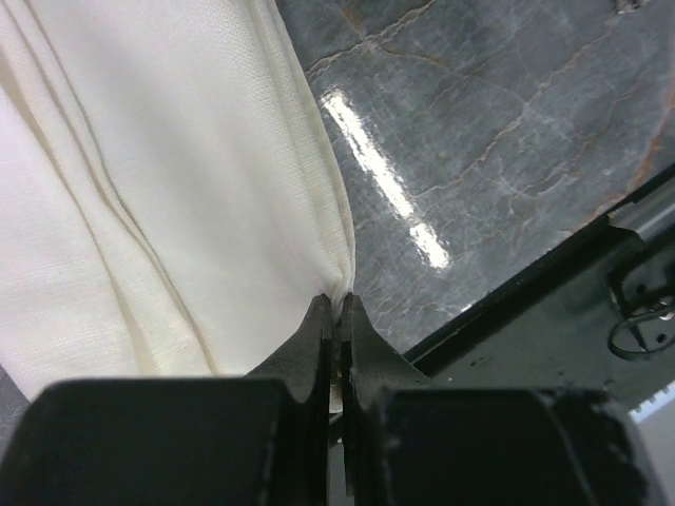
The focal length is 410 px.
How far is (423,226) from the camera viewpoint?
0.204 metres

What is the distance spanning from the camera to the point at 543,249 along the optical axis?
221 mm

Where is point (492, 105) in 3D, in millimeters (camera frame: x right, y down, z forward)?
(69, -69, 192)

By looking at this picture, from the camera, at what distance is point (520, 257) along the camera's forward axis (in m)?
0.220

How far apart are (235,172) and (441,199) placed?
98 millimetres

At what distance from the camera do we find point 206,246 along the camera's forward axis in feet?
0.586

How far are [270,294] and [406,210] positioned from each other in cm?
7.6

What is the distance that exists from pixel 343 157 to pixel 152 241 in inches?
3.55

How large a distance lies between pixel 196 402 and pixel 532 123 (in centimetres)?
20.8

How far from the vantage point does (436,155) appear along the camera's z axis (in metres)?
0.194

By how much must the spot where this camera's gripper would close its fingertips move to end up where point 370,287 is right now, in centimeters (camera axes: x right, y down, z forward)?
(1.5, -0.2, 5.9)

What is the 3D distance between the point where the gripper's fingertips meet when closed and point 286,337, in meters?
0.056

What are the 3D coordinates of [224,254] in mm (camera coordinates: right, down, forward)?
(-52, 0, 181)

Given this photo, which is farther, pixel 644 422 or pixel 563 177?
pixel 644 422

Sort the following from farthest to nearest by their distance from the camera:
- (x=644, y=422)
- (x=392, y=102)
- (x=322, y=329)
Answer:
(x=644, y=422) > (x=392, y=102) > (x=322, y=329)

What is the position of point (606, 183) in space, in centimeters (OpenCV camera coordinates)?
(13.9, -3.7, 21.6)

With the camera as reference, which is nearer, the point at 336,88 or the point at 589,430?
the point at 589,430

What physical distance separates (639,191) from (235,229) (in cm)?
21.2

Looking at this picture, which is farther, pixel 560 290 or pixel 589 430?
pixel 560 290

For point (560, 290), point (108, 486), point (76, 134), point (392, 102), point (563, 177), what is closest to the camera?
point (108, 486)

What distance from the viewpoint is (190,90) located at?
0.156m

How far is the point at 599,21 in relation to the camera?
7.43 inches

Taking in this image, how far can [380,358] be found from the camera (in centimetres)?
9.1

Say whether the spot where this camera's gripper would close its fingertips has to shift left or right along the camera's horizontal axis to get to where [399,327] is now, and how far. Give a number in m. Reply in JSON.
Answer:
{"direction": "right", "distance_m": 0.031}

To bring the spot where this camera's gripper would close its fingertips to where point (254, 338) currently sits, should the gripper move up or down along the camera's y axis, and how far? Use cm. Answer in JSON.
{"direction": "down", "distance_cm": 2.1}

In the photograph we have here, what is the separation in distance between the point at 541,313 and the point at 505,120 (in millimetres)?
109

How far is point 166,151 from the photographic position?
0.538 ft
